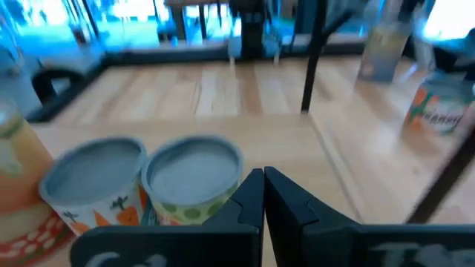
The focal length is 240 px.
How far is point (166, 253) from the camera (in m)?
0.036
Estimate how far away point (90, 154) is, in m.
0.178
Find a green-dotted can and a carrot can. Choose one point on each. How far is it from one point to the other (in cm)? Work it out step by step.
Green-dotted can: pixel (191, 173), depth ~ 16.4 cm
Carrot can: pixel (91, 189), depth ~ 15.4 cm
Difference across the image ~ 6.4 cm
Depth difference = 16.4 - 15.4 = 1.0 cm
Distance = sqrt(difference across the image**2 + depth difference**2) = sqrt(6.4**2 + 1.0**2) = 6.5 cm
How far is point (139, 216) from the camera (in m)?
0.162
